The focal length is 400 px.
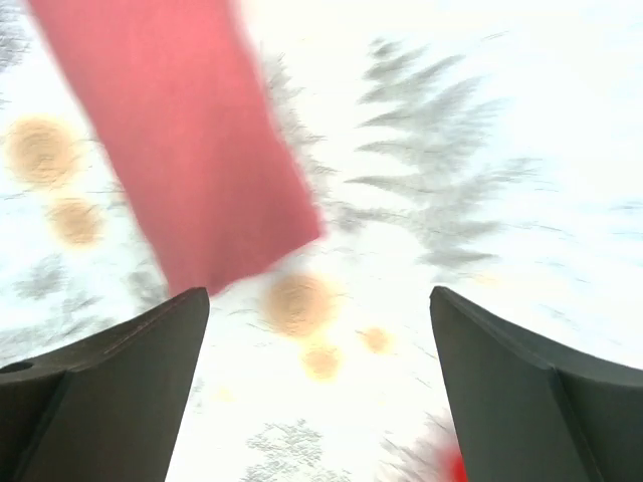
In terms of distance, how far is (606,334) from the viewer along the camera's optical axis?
287 mm

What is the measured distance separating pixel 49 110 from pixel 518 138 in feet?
0.915

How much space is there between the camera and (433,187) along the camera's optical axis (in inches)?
9.85

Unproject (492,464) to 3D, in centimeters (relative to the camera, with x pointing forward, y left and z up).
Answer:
(9.5, -4.2, -5.3)

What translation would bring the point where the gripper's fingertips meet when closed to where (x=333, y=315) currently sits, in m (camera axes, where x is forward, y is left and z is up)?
(0.109, -0.009, -0.027)

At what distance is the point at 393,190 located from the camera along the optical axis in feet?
0.812

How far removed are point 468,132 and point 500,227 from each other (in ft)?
0.218

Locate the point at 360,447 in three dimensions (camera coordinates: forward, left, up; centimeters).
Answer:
(27.9, -2.7, -14.4)

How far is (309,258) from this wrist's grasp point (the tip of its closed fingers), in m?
0.101

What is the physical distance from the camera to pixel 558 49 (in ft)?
0.799

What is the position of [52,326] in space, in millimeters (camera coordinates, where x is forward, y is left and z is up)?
(237, 164, -50)

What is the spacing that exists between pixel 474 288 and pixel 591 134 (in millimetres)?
127

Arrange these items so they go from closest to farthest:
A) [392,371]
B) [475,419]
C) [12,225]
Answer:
[475,419], [12,225], [392,371]

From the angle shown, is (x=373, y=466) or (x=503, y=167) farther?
(x=373, y=466)

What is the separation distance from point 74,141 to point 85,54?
0.068m

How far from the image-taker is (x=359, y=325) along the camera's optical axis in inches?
10.30

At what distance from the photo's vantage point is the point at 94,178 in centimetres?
22.5

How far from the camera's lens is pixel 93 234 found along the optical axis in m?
0.231

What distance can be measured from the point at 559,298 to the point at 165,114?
0.276 metres

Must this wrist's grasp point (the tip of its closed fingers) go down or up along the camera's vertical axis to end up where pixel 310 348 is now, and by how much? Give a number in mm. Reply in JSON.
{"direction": "down", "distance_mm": 49}

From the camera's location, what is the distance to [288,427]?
0.269m

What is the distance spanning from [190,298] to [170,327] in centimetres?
1.9

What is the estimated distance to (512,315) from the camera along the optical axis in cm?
27.4

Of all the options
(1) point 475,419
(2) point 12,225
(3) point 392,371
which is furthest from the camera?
(3) point 392,371

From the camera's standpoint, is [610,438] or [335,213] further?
[335,213]

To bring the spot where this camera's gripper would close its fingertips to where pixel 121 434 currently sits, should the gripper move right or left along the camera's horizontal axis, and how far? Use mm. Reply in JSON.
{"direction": "left", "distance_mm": 43}
